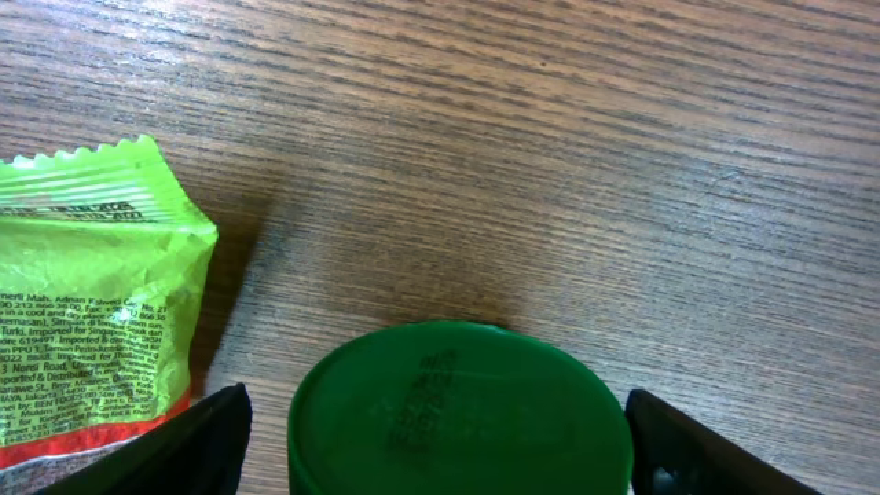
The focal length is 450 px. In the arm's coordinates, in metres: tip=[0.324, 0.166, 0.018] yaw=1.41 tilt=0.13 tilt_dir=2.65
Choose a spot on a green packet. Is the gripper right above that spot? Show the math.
Green packet: at (107, 238)
Going straight down, the gripper lands at: (434, 410)
Offset right in the picture ≈ -0.063 m
Offset up in the picture ≈ 0.037 m
Picture right, in the arm's axes = (cos(yaw), sin(yaw)) = (cos(1.41), sin(1.41)) = (0.160, 0.987)
Picture up, in the arm's axes = (-sin(yaw), cos(yaw)) = (-0.987, 0.160)
Move = offset right · picture right + offset up · picture up = -0.063 · (0.160, 0.987) + 0.037 · (-0.987, 0.160) = (-0.047, -0.056) m
Target = tip + move = (0.324, 0.166) + (-0.047, -0.056) = (0.277, 0.110) m
Length of the move = √((-0.047)² + (-0.056)²) = 0.073 m
Lined up (within 0.02 m)? 0.073 ≥ 0.02, so no
